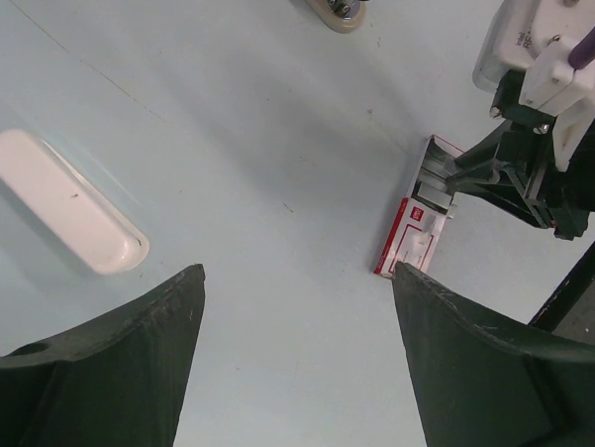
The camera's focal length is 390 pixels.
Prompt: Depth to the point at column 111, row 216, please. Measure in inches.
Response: Roughly 9 in.

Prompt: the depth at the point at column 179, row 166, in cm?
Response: Maybe 28 cm.

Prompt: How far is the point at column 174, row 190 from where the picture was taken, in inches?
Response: 11 in from the camera.

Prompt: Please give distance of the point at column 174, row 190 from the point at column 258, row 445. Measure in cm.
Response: About 20 cm.

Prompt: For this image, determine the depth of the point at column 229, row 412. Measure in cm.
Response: Somewhere near 29 cm.

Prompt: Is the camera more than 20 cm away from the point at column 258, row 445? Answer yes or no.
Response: Yes

